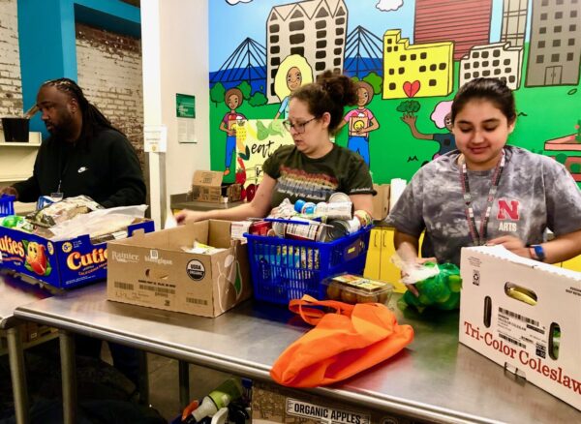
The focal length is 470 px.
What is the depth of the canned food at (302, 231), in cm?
132.8
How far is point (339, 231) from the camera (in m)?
1.385
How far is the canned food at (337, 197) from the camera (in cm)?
156.0
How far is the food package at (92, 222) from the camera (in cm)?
174.7
